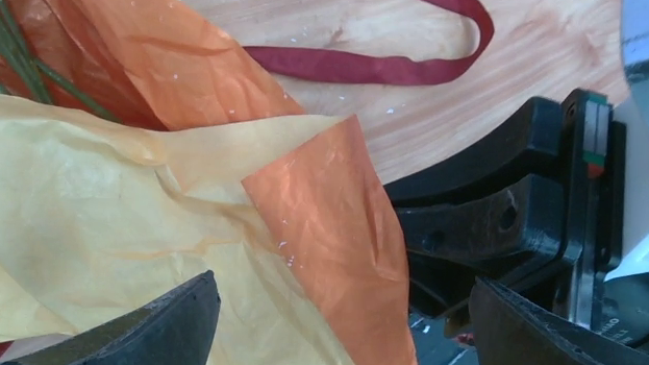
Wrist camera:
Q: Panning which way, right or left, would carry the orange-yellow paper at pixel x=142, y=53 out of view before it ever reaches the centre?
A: right
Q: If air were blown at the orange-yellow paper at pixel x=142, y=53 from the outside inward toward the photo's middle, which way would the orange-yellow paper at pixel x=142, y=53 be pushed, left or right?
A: right
